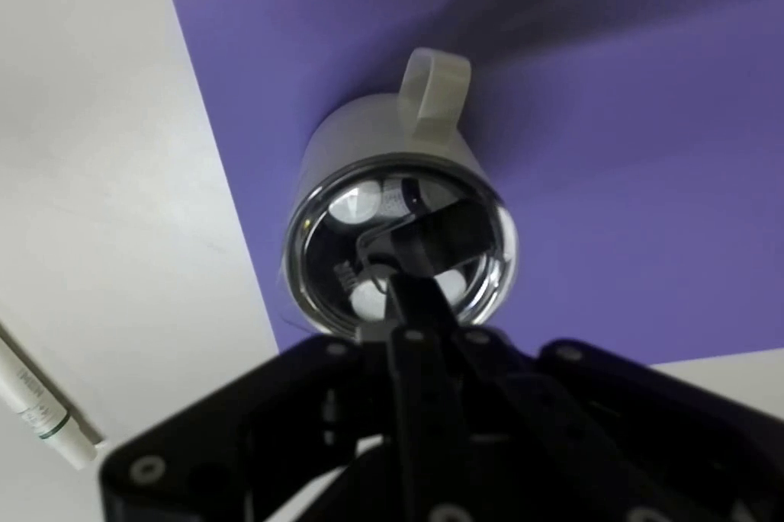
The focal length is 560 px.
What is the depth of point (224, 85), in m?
0.275
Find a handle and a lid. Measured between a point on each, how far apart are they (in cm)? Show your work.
Handle: pixel (435, 88), depth ~ 19.1 cm
Lid: pixel (404, 214), depth ~ 20.9 cm
Gap in the image plane ~ 4.3 cm
Depth gap = 20.9 - 19.1 = 1.8 cm
Distance = sqrt(gap in the image plane**2 + depth gap**2) = sqrt(4.3**2 + 1.8**2) = 4.7 cm
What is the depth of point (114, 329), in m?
0.351
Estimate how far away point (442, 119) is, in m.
0.194
